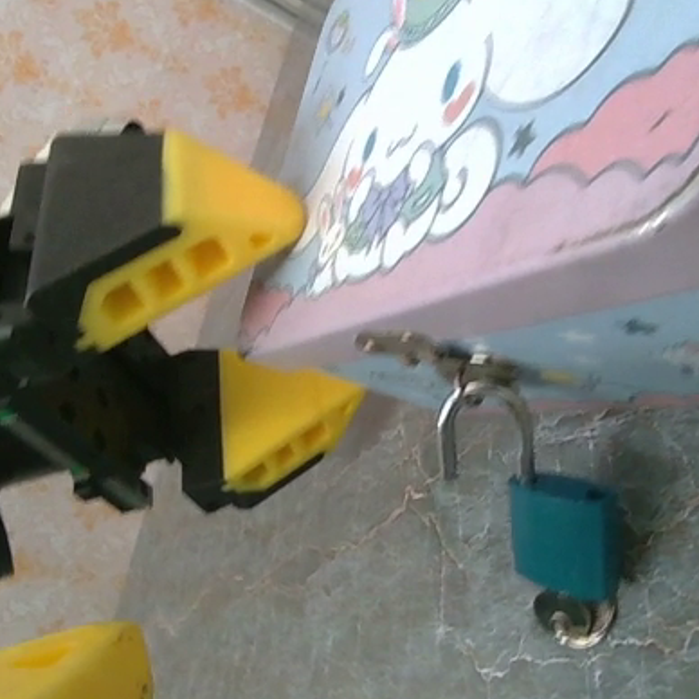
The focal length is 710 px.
<question>lateral delta fingertips to the padlock located at column 564, row 530
Report lengths in m. Tell me briefly.</question>
<answer>0.029 meters to the right, roughly.</answer>
<question>Looking down from my wrist, is the key located at column 579, row 622 off to my left? (yes/no)</question>
<answer>No.</answer>
<question>What tool-frame translation puts the tip on the little hasp located at column 409, row 346 in m? Answer in a sentence.</question>
<answer>Head 0.003 meters to the left, 0.019 meters up and 0.059 meters forward.</answer>
<question>How far is it, along the gripper's heading, from the fingertips to the padlock located at column 564, row 530 in m? Tell me briefly.</question>
<answer>0.052 meters or so.</answer>
